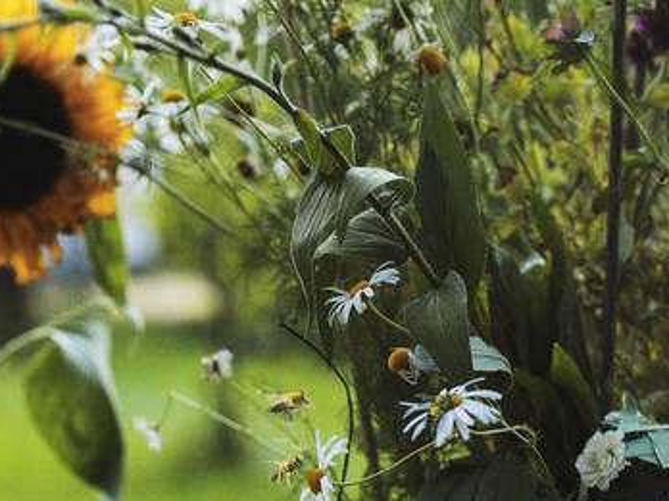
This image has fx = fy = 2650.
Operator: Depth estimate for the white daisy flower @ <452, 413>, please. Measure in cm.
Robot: 111
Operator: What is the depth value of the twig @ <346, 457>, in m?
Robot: 1.20
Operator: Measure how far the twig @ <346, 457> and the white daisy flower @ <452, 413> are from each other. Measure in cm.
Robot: 10
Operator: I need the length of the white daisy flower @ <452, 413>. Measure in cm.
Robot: 4
